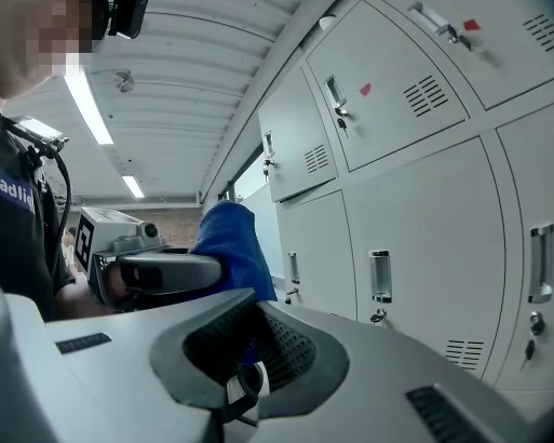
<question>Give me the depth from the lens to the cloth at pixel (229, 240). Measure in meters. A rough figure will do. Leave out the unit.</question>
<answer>0.14</answer>
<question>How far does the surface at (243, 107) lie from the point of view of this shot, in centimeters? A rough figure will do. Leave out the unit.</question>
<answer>165</answer>
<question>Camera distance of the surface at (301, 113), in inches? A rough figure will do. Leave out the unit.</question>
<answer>18</answer>
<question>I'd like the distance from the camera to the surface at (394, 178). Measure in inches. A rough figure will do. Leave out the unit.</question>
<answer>11</answer>
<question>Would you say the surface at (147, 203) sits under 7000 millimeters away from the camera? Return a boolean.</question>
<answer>true</answer>
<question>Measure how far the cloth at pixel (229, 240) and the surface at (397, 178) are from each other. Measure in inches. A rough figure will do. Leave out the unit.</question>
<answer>13</answer>
